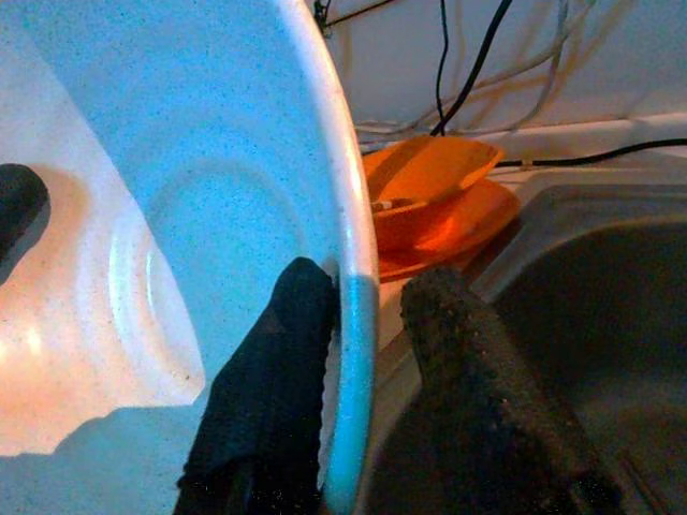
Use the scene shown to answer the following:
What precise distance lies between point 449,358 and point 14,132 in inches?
6.03

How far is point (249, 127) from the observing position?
0.116 m

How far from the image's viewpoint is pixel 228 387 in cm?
6.4

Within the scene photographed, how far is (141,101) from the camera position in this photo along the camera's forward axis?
131mm

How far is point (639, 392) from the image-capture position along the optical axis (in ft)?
1.092

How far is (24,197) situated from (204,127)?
62 mm

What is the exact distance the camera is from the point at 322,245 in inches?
4.17

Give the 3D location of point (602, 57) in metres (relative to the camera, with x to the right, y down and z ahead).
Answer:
(0.219, -0.160, 0.355)

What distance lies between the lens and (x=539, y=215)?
0.348 metres

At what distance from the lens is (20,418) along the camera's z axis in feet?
0.443

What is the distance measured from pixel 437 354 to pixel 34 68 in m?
0.147

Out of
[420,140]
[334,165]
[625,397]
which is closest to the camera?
[334,165]

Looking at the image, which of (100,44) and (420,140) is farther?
(420,140)

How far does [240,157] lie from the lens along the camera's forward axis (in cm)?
12.3

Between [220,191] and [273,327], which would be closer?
[273,327]

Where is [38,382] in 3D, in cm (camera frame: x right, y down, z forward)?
(-10.1, 4.5, 14.2)

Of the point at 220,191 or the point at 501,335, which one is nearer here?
the point at 501,335

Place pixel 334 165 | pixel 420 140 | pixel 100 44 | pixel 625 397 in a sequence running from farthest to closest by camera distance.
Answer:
pixel 420 140 > pixel 625 397 > pixel 100 44 > pixel 334 165

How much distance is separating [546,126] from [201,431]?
448mm

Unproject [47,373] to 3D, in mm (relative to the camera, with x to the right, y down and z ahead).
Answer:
(-99, 42, 143)

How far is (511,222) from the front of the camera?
34.9cm

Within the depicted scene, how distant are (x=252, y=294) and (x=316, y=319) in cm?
5.2

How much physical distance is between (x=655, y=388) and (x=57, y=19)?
0.425m
